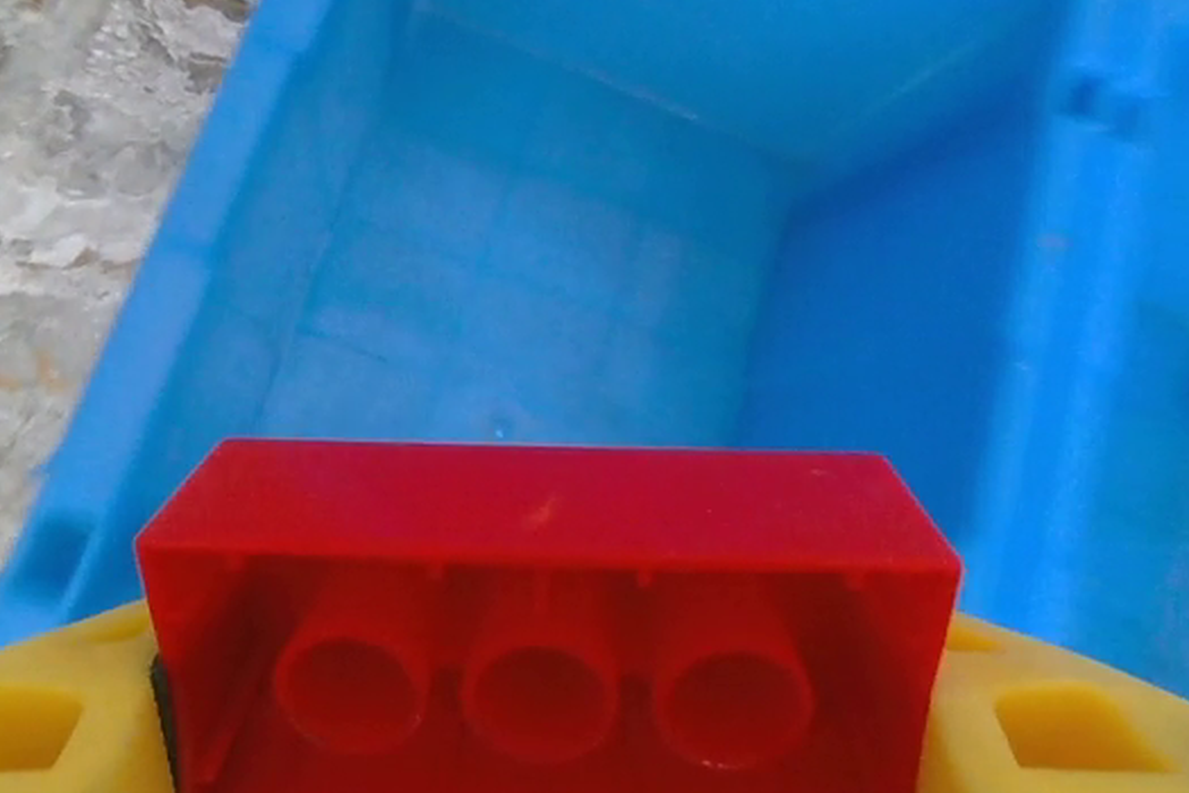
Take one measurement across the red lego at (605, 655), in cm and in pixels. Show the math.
Real size ≈ 5.7 cm
Opposite edges: (161, 645), (935, 664)
Size in the image = √((935 − 161)² + (664 − 645)²) = 774 px
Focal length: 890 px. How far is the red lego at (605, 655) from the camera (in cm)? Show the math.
Depth = focal length × real size / size in the image = 890 × 5.7 / 774 = 6.6 cm
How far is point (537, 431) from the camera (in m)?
0.25
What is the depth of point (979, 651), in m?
0.07
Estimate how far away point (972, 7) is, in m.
0.19
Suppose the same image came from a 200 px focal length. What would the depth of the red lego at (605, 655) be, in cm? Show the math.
Depth = focal length × real size / size in the image = 200 × 5.7 / 774 = 1.5 cm
